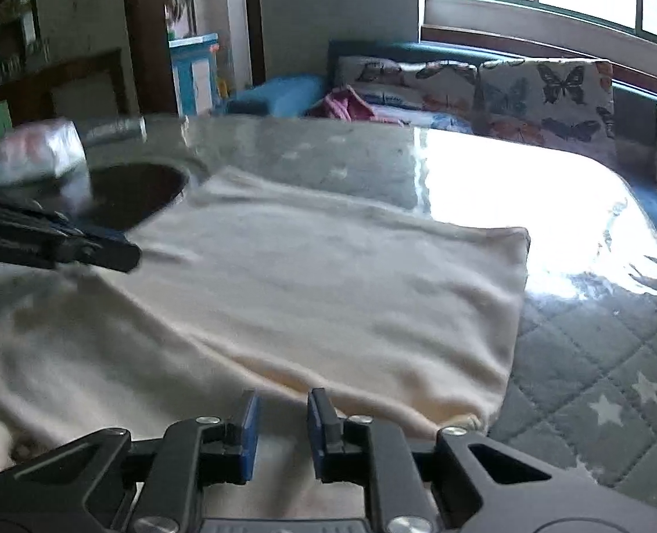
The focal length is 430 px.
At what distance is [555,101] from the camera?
4.920 feet

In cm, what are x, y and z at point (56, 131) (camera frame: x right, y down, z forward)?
(-35.3, -18.8, 46.6)

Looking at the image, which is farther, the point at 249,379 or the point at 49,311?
the point at 49,311

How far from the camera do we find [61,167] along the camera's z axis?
475mm

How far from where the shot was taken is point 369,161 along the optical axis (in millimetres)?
470

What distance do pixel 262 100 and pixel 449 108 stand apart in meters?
0.781

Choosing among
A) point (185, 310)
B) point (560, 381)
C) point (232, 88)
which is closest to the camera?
point (560, 381)

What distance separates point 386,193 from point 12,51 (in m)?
3.486

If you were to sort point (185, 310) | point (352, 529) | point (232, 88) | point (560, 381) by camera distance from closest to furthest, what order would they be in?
point (352, 529) → point (560, 381) → point (185, 310) → point (232, 88)

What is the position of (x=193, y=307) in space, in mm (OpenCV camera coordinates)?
(-80, 24, 245)

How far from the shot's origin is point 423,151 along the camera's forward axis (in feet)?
1.665

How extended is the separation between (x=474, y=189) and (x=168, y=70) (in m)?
2.504

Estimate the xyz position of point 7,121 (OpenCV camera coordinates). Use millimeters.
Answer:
(-2529, -1241, 2609)

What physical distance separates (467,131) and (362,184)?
1351mm

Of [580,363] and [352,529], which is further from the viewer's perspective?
[580,363]

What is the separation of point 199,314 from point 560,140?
1.741 metres

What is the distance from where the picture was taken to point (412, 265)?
0.927 feet

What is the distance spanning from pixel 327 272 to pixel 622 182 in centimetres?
45.7

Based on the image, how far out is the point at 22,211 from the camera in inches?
8.24

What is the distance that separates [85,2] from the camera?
76.05 inches

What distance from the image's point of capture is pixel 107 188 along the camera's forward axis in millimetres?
437

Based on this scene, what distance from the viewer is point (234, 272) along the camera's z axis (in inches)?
10.85

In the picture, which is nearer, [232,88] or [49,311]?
[49,311]
